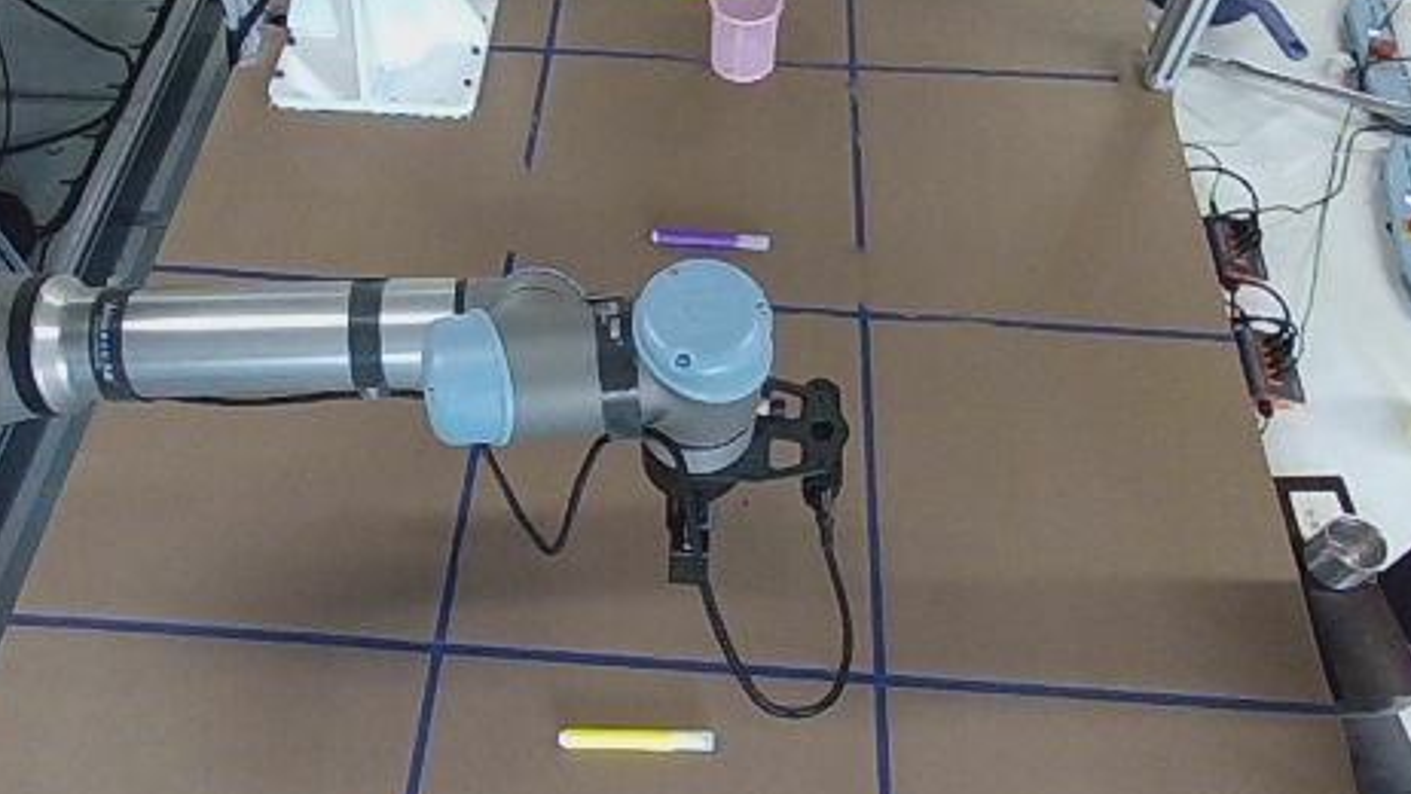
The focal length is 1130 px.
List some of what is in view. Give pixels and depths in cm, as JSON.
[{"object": "yellow highlighter pen", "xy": [661, 740], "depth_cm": 97.2}, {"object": "small steel cup", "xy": [1345, 554], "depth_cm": 109.2}, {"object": "pink translucent pen holder", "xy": [743, 22], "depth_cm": 139.1}]
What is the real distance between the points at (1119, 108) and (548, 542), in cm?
90.9
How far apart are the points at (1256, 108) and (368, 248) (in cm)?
121.9
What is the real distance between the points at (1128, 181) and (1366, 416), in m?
0.376
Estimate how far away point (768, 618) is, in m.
1.042
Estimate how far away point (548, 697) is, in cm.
100.0
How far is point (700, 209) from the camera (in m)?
1.332
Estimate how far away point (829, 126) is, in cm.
140.5
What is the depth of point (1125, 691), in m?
1.005
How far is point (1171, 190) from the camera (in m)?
1.344
